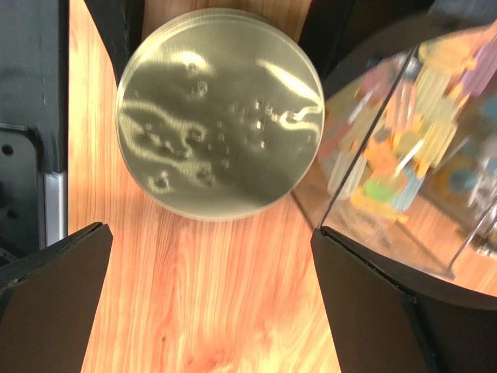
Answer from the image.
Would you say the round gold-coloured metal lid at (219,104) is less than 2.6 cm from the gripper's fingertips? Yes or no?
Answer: No
